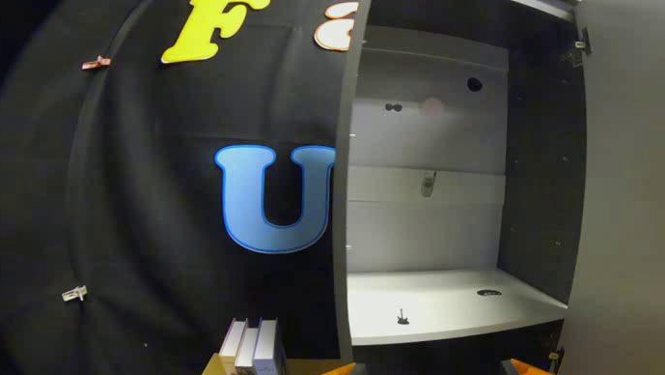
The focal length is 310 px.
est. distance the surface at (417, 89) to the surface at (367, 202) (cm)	30
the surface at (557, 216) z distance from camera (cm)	41
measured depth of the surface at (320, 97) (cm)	80
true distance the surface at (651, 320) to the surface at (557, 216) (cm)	27
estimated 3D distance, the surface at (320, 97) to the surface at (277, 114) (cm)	12
